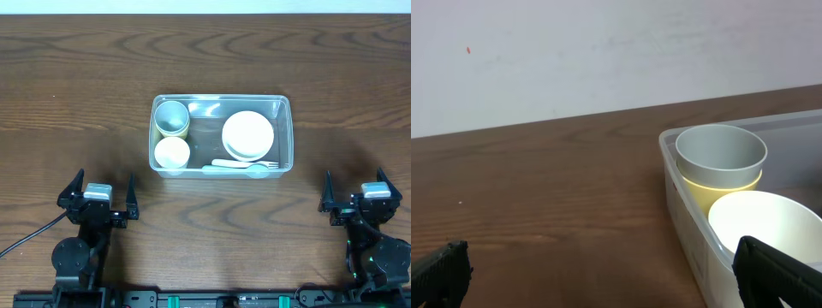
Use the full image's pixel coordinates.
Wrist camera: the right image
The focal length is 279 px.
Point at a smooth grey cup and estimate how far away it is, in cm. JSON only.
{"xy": [721, 154], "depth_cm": 28.3}
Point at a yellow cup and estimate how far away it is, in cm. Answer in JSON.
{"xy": [723, 184], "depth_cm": 22.9}
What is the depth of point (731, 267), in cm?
8.5
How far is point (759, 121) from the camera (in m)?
0.305
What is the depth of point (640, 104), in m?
0.610
